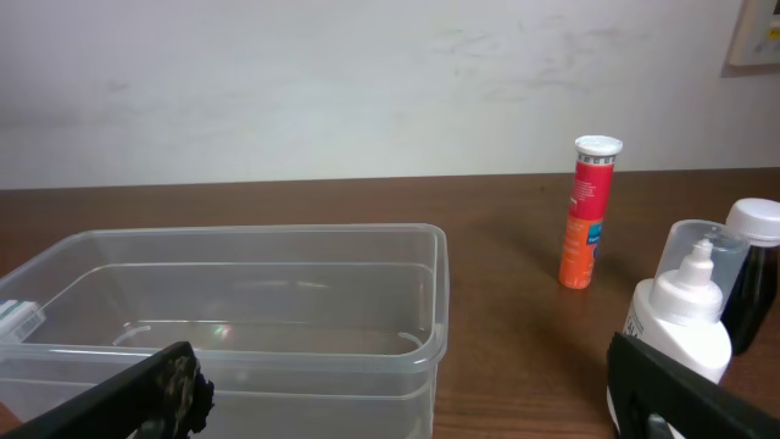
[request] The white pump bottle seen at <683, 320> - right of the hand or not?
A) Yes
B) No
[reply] A) Yes
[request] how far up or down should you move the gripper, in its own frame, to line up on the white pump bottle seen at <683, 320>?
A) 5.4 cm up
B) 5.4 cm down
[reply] B) 5.4 cm down
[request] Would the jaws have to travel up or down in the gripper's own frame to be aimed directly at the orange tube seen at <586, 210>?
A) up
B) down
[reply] B) down
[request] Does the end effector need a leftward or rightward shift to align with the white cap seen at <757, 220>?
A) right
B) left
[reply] A) right
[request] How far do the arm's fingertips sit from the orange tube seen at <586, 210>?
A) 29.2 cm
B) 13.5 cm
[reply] A) 29.2 cm
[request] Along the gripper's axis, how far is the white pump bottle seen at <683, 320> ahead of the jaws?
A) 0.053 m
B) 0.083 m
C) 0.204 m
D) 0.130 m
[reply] B) 0.083 m
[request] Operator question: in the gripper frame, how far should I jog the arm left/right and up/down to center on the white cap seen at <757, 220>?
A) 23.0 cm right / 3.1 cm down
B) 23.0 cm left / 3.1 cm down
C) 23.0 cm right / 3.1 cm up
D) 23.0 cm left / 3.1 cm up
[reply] A) 23.0 cm right / 3.1 cm down
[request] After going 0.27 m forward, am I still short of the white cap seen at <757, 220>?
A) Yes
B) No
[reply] B) No
